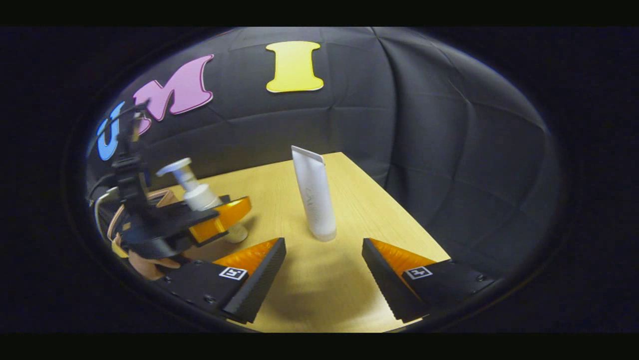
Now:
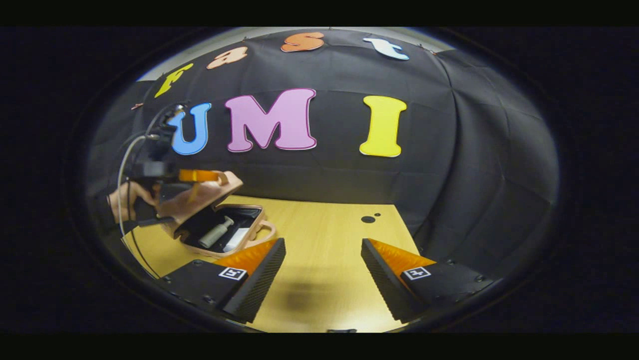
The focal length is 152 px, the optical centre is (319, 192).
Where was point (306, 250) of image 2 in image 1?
hidden
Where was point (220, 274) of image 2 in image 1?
on the gripper
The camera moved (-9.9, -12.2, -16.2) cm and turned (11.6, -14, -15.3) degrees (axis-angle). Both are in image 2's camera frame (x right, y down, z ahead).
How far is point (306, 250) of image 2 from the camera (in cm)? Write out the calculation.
Match in image 1: hidden, so can't triangulate
Depth by eye ≈ 42.8 cm
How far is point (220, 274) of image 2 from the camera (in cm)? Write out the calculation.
Match in image 1: it moves with the camera, so can't triangulate
Depth by eye ≈ 6.0 cm
